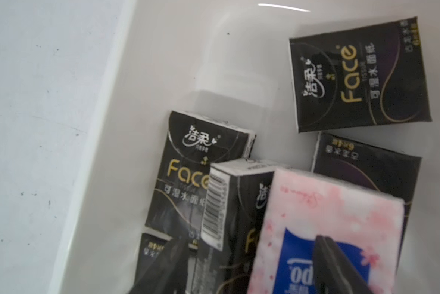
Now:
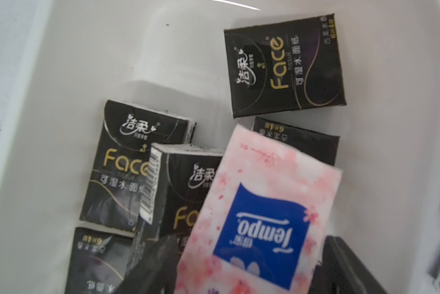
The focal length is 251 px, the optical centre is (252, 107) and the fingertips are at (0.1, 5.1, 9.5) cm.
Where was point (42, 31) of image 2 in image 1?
[121, 46]
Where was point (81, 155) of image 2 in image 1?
[147, 163]
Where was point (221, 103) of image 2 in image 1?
[286, 113]
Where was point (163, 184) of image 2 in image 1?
[233, 208]
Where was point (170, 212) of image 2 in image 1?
[242, 235]
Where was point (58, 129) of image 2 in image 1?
[129, 140]
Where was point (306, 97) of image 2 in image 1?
[382, 111]
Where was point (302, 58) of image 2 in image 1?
[378, 68]
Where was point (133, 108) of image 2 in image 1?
[195, 120]
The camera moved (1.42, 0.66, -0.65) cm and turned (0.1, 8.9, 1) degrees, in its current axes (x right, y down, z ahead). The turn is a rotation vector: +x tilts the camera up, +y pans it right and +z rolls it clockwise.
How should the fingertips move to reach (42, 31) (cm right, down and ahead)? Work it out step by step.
Same point in image 1: (121, 46)
Lens distortion: small
Without the rotation = (121, 46) rotated by (-0.1, -8.9, -1) degrees = (65, 43)
Parallax in x = 65 − 42 = 23 px
Pixels from centre = 65 − 252 = -187 px
Depth = (focal length × move right − pixels from centre × move ahead) ÷ parallax = (251 × 1.42 − (-187) × (-0.65)) ÷ 23 = (356.42 − 121.55) ÷ 23 = 234.87 ÷ 23 = 10.2 cm
Right of the camera ≈ -8.5 cm
Down from the camera ≈ -2.9 cm
Offset = (right, down, depth) − fingertips = (-8.5, -2.9, 10.2) − (0.1, 5.1, 9.5) = (-8.6, -8.0, 0.7) cm
Is that point where the fingertips would close? no
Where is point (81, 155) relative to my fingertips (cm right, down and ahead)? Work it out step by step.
Same point in image 1: (147, 163)
Lens distortion: small
Without the rotation = (147, 163) rotated by (-0.1, -8.9, -1) degrees = (99, 170)
Parallax in x = 99 − 81 = 18 px
Pixels from centre = 99 − 252 = -153 px
Depth = (focal length × move right − pixels from centre × move ahead) ÷ parallax = (251 × 1.42 − (-153) × (-0.65)) ÷ 18 = (356.42 − 99.45) ÷ 18 = 256.97 ÷ 18 = 14.3 cm
Right of the camera ≈ -9.8 cm
Down from the camera ≈ 2.5 cm
Offset = (right, down, depth) − fingertips = (-9.8, 2.5, 14.3) − (0.1, 5.1, 9.5) = (-9.9, -2.6, 4.8) cm
Is that point where the fingertips would close? no
